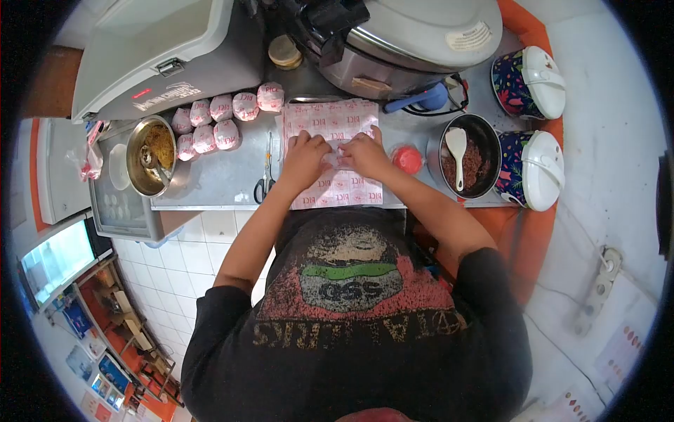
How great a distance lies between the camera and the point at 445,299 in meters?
0.223

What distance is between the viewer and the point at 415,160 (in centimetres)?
55.9

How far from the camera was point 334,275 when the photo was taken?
269 mm

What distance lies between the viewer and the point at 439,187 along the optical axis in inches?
24.96

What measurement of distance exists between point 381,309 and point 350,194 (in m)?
0.416

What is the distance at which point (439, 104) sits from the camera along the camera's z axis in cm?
57.2

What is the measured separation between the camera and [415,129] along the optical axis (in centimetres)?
59.8

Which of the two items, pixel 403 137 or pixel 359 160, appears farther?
pixel 403 137

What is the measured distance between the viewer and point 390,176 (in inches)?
16.82

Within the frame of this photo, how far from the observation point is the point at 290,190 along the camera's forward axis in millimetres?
417

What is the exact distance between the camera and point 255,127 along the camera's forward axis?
55.3cm

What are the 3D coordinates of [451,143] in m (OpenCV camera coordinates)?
(0.336, -0.190, 0.586)

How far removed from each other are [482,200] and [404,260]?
54.6 centimetres

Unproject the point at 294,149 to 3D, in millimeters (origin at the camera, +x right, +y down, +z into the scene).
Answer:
(-103, -120, 444)

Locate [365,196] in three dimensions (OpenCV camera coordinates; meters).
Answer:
(0.064, -0.024, 0.598)

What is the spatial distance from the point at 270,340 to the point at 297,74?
0.614 meters

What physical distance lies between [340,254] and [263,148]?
41.5cm

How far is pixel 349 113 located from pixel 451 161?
348 millimetres

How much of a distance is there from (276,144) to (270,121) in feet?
0.235
